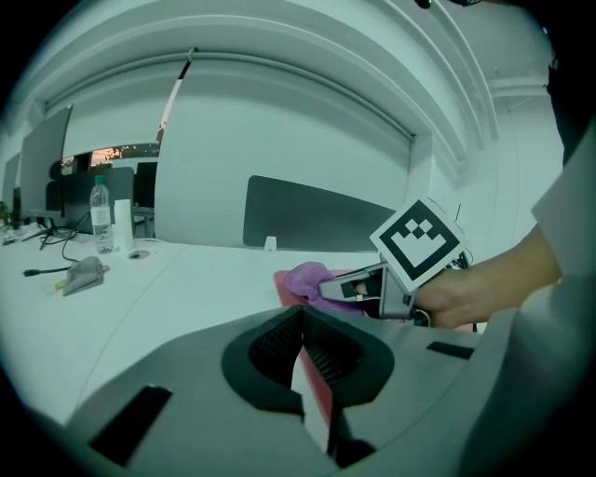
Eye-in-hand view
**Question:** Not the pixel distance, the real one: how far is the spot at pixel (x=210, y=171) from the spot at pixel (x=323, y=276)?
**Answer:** Somewhere around 0.694 meters.

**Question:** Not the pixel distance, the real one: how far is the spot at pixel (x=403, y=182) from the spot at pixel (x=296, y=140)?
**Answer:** Somewhere around 0.981 meters.

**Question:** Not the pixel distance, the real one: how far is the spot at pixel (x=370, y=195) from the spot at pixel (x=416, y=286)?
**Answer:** Somewhere around 0.985 meters.

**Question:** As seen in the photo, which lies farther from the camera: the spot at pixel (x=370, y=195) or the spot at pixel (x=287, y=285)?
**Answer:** The spot at pixel (x=370, y=195).

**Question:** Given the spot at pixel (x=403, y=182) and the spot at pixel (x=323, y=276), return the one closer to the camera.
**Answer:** The spot at pixel (x=323, y=276) is closer.

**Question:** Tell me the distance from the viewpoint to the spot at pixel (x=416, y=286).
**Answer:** 0.091 meters.

